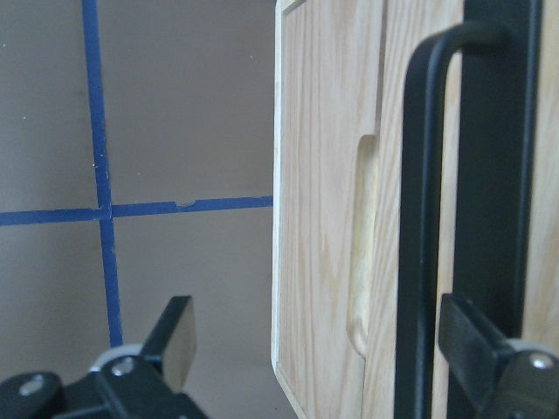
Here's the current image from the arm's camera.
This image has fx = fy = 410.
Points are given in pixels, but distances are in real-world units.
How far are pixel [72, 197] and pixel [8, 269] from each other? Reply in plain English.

It's about 2.8 inches.

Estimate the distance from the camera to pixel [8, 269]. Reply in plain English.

Maybe 12.2 inches.

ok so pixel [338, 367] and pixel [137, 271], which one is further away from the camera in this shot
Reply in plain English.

That's pixel [137, 271].

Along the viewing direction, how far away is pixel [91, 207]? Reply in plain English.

12.7 inches.

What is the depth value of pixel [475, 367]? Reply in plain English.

I'd estimate 4.6 inches.

